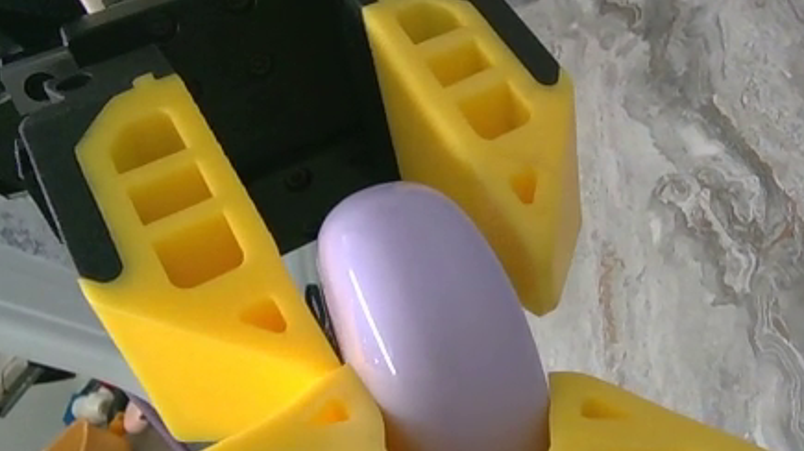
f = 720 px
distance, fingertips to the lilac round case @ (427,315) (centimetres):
2
